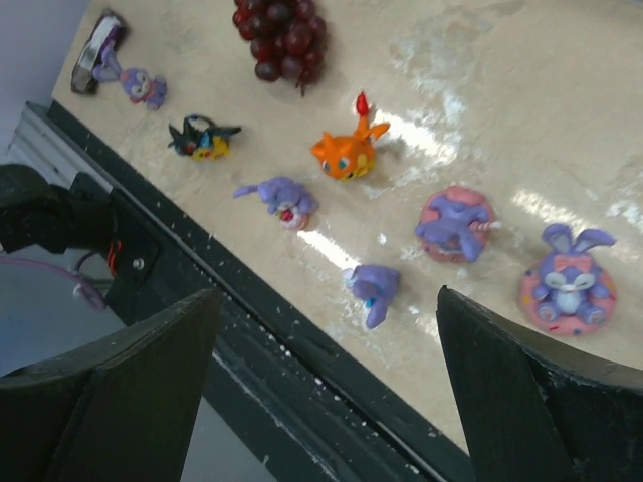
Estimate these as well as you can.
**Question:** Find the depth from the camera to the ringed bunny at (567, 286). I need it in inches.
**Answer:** 10.5 in

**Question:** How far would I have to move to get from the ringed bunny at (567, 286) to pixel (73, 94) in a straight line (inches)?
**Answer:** 26.9 in

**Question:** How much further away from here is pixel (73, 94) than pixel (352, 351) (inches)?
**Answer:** 8.2 in

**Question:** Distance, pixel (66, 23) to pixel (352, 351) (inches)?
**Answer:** 25.5 in

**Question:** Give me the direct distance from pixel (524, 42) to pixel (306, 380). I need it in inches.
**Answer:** 14.2 in

